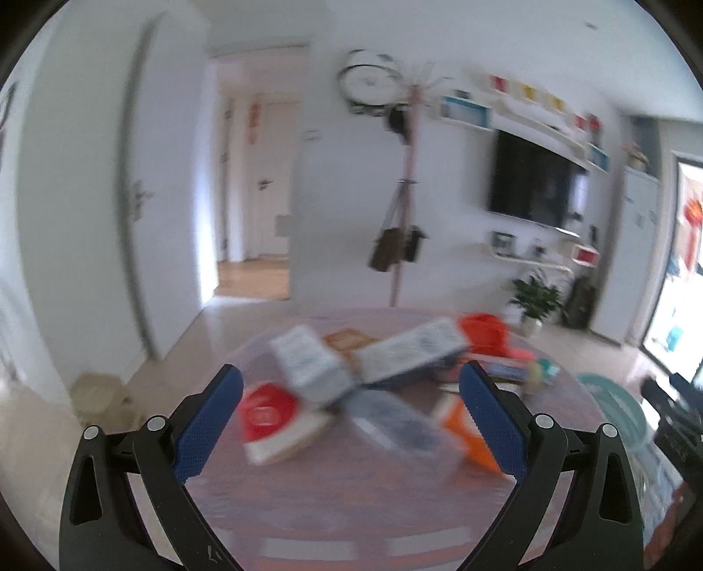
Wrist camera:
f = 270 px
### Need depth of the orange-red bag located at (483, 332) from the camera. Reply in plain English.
The z-distance from the camera to the orange-red bag located at (483, 332) is 0.375 metres.

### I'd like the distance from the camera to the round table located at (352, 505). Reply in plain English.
The range from the camera to the round table located at (352, 505) is 0.181 metres.

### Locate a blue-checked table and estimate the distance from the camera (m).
I don't see the blue-checked table anywhere in the frame.

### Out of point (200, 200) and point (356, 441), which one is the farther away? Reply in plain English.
Of point (200, 200) and point (356, 441), the more distant from the viewpoint is point (200, 200).

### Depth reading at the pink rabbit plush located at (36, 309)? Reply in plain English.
I don't see a pink rabbit plush.

